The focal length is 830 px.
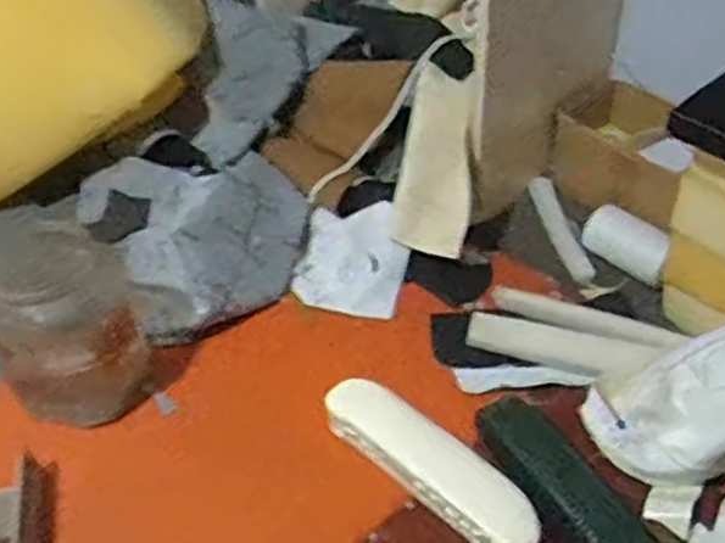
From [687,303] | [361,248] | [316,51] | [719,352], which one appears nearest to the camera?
[719,352]

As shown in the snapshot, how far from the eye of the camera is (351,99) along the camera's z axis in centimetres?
127.9

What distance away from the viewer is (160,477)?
970 millimetres

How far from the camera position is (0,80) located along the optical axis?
4.135ft

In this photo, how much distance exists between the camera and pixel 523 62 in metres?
1.220

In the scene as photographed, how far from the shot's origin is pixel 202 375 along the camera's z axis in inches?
41.54

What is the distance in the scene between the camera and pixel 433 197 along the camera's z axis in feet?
3.861

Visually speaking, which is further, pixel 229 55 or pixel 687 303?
pixel 229 55

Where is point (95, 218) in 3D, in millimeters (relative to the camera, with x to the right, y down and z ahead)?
(-401, -80, 1272)

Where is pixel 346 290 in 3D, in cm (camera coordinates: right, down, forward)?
(-2.2, 2.6, 116.3)

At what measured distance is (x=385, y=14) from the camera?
1.299m

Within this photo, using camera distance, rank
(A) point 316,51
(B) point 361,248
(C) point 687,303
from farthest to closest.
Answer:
(A) point 316,51 > (B) point 361,248 > (C) point 687,303

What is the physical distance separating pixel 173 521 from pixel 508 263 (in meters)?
0.584

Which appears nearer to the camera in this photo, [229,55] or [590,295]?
[590,295]

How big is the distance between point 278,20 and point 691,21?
73.8 cm

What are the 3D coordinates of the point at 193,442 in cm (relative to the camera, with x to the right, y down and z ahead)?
(-20.2, 20.4, 100.2)

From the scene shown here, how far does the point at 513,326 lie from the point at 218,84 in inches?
24.62

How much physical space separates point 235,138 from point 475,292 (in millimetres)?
466

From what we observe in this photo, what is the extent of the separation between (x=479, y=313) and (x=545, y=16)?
43.8cm

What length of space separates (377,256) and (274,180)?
19.5cm

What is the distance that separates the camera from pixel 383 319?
43.55 inches

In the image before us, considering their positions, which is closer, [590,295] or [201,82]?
[590,295]

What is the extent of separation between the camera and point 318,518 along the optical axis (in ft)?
3.089
